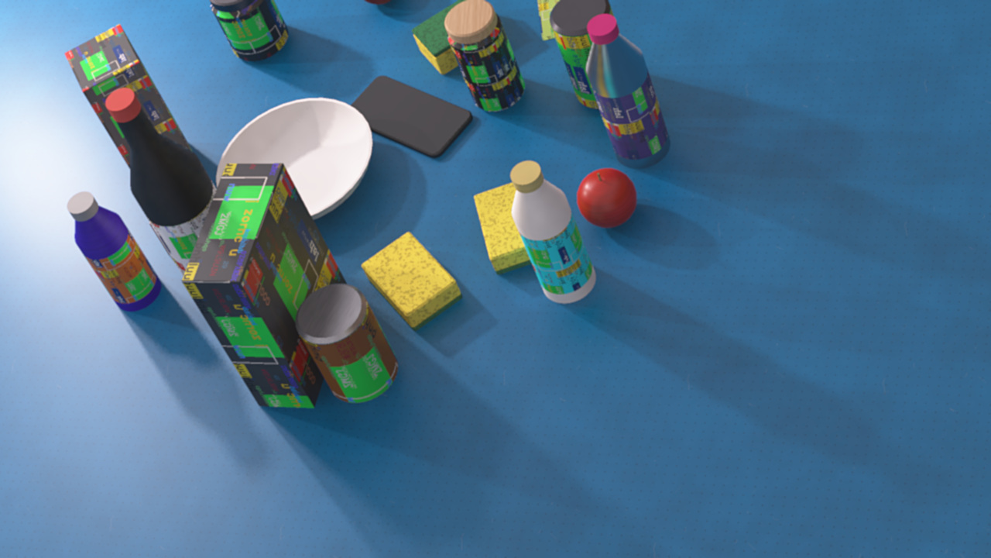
**The bottle at 113,253 less wide than 0.04 m? Yes or no?**
no

**What distance is there between the box at 261,280 and the bottle at 113,253?**
about 0.27 m

**Tell me how far it is between the phone at 411,116 and the bowl at 308,149.**
about 0.12 m

**Depth estimate for the phone, please.**
about 2.43 m

**Does the bowl or the box at 261,280 sit farther from the camera?**
the bowl

**How much distance separates the camera from the bottle at 113,253?**
about 2.30 m

